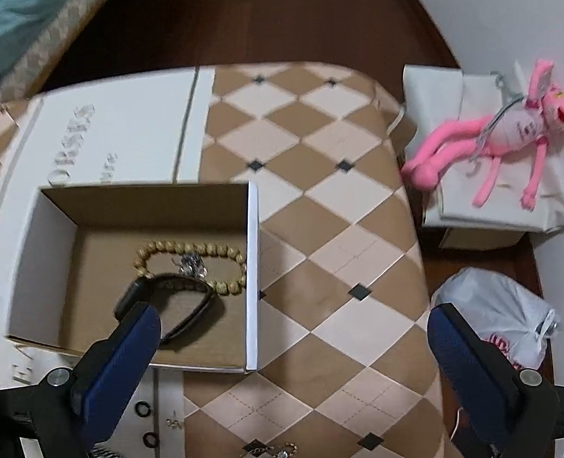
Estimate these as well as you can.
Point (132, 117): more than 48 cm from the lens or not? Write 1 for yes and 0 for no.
0
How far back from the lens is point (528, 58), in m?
Roughly 0.591 m
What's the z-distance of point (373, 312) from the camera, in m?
Roughly 0.252 m
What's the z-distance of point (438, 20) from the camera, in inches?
Roughly 40.8 in
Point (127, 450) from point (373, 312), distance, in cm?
Roughly 22.7 cm
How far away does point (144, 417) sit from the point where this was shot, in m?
Roughly 0.214 m
